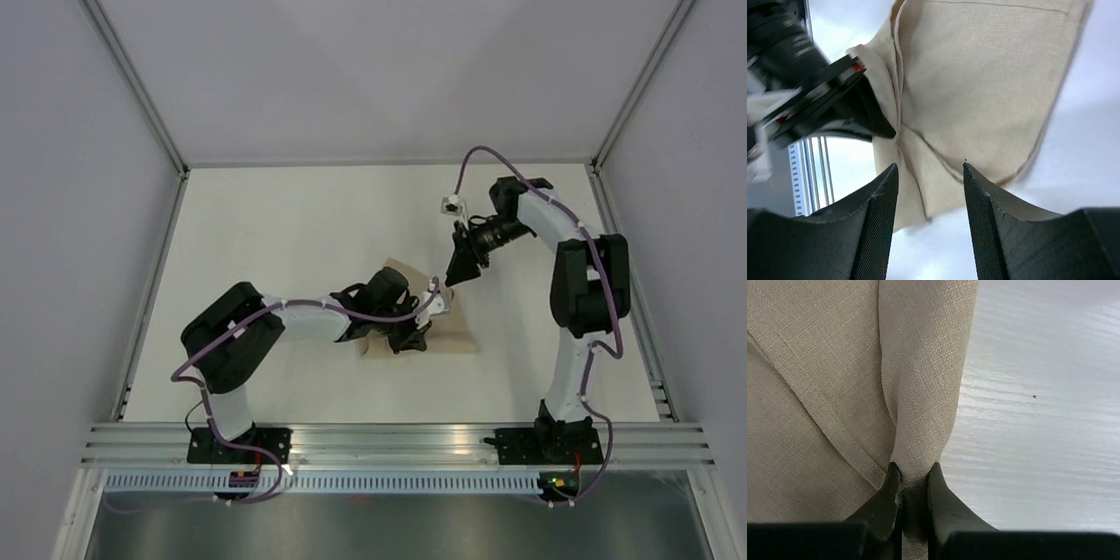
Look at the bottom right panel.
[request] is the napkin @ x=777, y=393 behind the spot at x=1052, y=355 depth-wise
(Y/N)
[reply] N
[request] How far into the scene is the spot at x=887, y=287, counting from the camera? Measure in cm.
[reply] Close to 15.7 cm.
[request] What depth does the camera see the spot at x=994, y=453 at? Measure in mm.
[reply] Around 174 mm.
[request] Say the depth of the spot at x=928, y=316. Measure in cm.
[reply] 14.2 cm or so.
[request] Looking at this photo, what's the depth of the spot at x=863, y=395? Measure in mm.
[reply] Roughly 157 mm.
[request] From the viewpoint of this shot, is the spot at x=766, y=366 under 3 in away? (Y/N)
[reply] N
